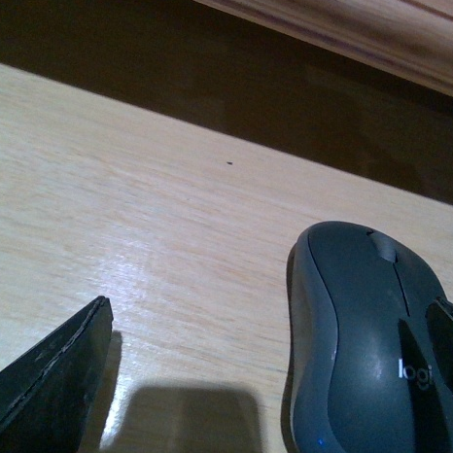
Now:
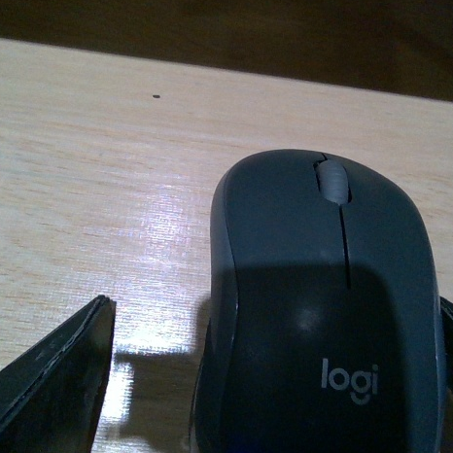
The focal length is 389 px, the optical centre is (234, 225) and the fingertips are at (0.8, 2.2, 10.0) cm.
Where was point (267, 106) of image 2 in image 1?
[307, 183]
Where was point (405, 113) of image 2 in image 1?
[404, 204]
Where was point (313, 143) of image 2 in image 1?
[341, 215]
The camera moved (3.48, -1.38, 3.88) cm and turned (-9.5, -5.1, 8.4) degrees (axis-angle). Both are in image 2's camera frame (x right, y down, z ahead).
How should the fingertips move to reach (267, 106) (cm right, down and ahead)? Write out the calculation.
Match in image 1: (307, 183)
Lens distortion: small
Corrected for the turn = (307, 183) rotated by (9.5, 5.1, -8.4) degrees = (334, 101)
Parallax in x = 334 - 267 = 67 px
Pixels from centre = 334 - 234 = 100 px
Depth = (focal length · move right - pixels from centre · move ahead) / parallax = (389 · 3.48 - 100 · 3.88) / 67 = (1353.72 - 388) / 67 = 965.72 / 67 = 14.4 cm
Right of the camera = (x - centre x) · depth / focal length = (267 - 234) · 14.4 / 389 = 1.2 cm
Down from the camera = (y - centre y) · depth / focal length = (106 - 225) · 14.4 / 389 = -4.4 cm
Offset = (right, down, depth) - fingertips = (1.2, -4.4, 14.4) - (0.8, 2.2, 10.0) = (0.4, -6.6, 4.4) cm
Would the fingertips close on that exact spot? no
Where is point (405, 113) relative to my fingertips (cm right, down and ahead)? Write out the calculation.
Match in image 1: (404, 204)
Lens distortion: small
Corrected for the turn = (404, 204) rotated by (9.5, 5.1, -8.4) degrees = (442, 106)
Parallax in x = 442 - 405 = 37 px
Pixels from centre = 442 - 234 = 208 px
Depth = (focal length · move right - pixels from centre · move ahead) / parallax = (389 · 3.48 - 208 · 3.88) / 37 = (1353.72 - 807.04) / 37 = 546.68 / 37 = 14.8 cm
Right of the camera = (x - centre x) · depth / focal length = (405 - 234) · 14.8 / 389 = 6.5 cm
Down from the camera = (y - centre y) · depth / focal length = (113 - 225) · 14.8 / 389 = -4.3 cm
Offset = (right, down, depth) - fingertips = (6.5, -4.3, 14.8) - (0.8, 2.2, 10.0) = (5.7, -6.5, 4.8) cm
Would the fingertips close on that exact spot? no
